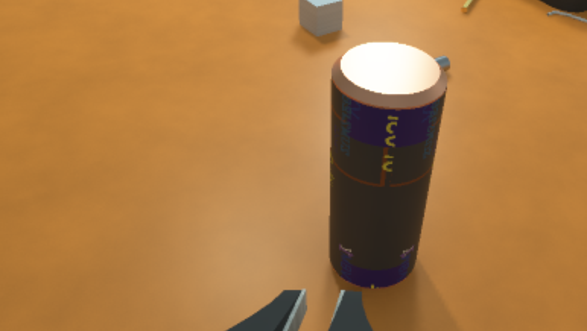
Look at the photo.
Can you tell how far pixel (x=529, y=53) is from the camera? About 52.2 cm
Pixel (x=196, y=192) is how far from the cube located at (x=320, y=11)? About 23.8 cm
Compared with the can located at (x=382, y=158), is the cube located at (x=320, y=11) closer to the camera? No
What is the direct line distance between pixel (x=172, y=190) and the can located at (x=382, y=158)? About 18.3 cm
Identify the one closer to the camera: pixel (x=514, y=67) or pixel (x=456, y=173). Pixel (x=456, y=173)
Tell me how far into the scene pixel (x=137, y=179) sits, measured from the camera. About 39.5 cm
How far are pixel (x=529, y=53) and pixel (x=514, y=67) from each other? About 3.7 cm
